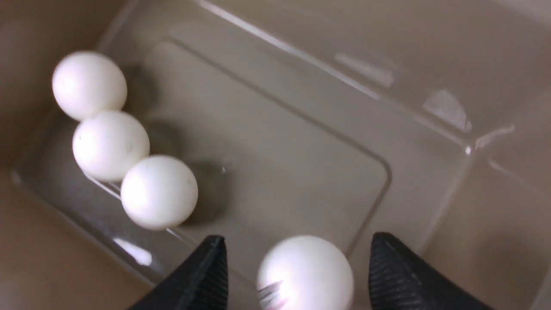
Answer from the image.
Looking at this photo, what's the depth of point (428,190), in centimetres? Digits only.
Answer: 22.2
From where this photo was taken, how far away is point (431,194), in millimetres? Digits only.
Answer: 221
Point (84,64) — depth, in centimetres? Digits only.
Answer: 22.3
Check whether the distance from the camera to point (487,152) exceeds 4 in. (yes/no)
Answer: Yes.
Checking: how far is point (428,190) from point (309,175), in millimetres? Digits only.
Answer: 68
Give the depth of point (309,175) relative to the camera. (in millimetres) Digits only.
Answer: 231
